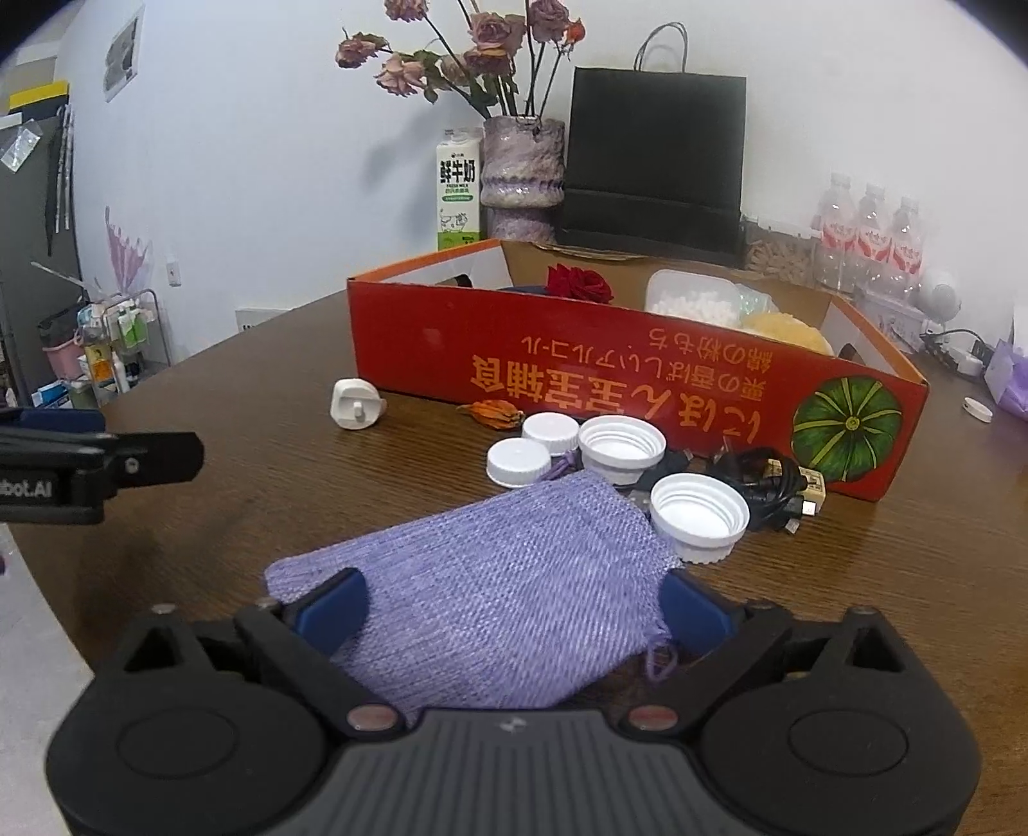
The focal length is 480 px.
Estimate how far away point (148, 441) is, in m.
0.12
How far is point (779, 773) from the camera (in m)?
0.04
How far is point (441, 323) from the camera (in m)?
0.25
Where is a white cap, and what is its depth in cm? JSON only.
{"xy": [515, 462], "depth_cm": 21.2}
